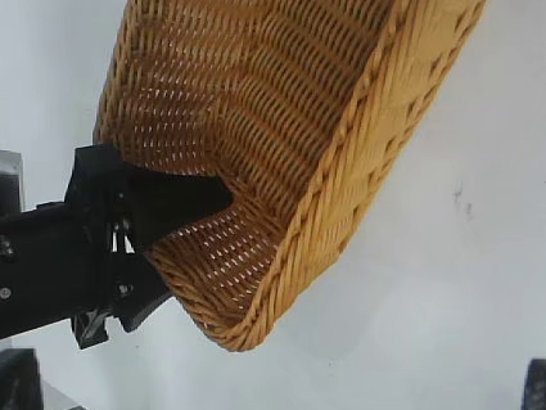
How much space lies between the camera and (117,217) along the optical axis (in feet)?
1.090

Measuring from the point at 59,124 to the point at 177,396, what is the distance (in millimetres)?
276

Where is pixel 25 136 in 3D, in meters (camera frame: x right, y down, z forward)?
(-0.249, -0.068, 0.671)

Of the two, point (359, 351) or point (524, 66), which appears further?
point (359, 351)

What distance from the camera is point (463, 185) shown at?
325 millimetres

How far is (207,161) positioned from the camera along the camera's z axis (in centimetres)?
42.9

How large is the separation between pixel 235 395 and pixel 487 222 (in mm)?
238

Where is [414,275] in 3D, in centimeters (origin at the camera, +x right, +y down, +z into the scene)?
(7.5, 3.8, 34.9)

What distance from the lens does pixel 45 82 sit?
62.9 cm

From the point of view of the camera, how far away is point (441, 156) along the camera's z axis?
332mm

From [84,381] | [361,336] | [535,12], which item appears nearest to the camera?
[535,12]

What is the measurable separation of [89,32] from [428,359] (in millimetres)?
396

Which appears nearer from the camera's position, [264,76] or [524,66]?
[524,66]

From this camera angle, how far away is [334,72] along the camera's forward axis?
365mm

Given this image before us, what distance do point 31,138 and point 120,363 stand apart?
244 mm

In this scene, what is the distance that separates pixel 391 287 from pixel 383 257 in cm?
1.7

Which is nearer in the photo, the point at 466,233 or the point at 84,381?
the point at 466,233

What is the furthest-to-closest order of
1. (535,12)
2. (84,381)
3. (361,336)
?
(84,381), (361,336), (535,12)

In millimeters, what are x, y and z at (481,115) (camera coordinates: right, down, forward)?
(99, -43, 315)

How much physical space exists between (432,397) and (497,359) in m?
0.047

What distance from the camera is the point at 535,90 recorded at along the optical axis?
0.967 ft

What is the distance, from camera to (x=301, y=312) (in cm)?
41.2

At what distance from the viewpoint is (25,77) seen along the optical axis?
2.161ft
